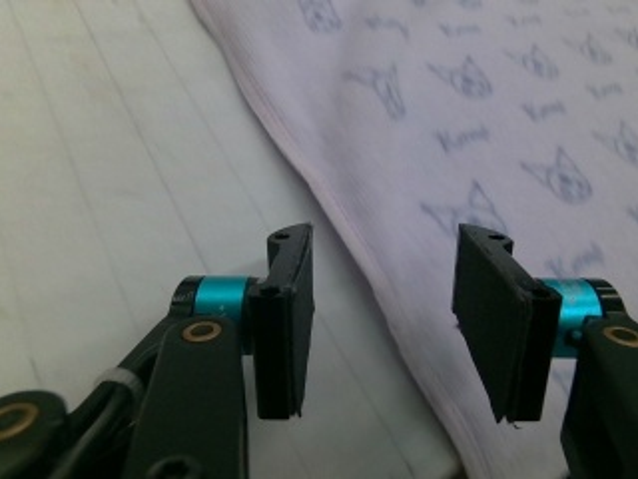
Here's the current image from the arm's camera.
- the surface at (224, 50) depth value: 6.5 inches
- the surface at (130, 334) / the surface at (224, 50) distance: 4.5 inches
- the surface at (130, 334)/the surface at (353, 248) farther from lens: the surface at (353, 248)
- more distant: the surface at (148, 158) or the surface at (395, 408): the surface at (148, 158)
- the surface at (20, 30) observed depth: 5.8 inches
- the surface at (497, 358) depth from viewpoint: 3.0 inches
